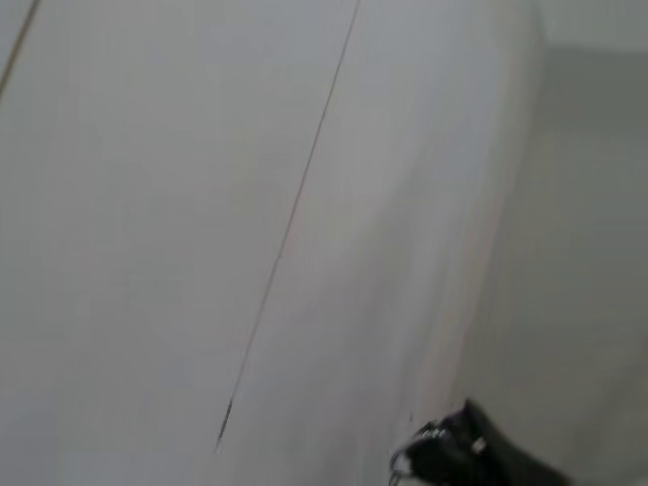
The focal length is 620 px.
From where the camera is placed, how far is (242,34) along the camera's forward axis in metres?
0.555

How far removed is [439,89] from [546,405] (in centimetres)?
86.0

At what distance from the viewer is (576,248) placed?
152.7 cm

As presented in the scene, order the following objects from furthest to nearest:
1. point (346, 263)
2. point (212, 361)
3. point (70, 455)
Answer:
point (346, 263) > point (212, 361) > point (70, 455)

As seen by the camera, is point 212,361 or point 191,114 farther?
point 212,361

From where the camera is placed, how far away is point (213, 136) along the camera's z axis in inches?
21.42

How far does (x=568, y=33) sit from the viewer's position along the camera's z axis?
166.2cm

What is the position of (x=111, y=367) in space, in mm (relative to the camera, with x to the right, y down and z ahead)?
(-164, 97, 495)

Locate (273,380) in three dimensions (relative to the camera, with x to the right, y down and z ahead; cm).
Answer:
(-5.2, 16.0, 73.2)

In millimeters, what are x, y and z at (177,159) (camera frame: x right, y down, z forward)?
(-115, -71, 511)

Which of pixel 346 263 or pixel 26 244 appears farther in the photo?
pixel 346 263

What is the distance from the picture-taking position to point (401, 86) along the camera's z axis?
2.887 ft

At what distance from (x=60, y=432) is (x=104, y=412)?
42mm

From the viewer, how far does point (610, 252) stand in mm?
1491

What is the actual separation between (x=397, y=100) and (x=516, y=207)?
0.847 meters

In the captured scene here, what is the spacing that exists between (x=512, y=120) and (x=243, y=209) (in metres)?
1.081

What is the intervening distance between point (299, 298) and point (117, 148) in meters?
0.343

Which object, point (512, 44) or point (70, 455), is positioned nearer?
point (70, 455)

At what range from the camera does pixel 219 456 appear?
2.181ft

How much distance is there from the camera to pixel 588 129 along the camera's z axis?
1578 mm

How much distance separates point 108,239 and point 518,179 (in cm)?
136.0

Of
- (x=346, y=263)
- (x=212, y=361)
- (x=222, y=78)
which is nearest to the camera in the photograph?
(x=222, y=78)

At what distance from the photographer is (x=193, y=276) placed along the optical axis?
1.839 ft
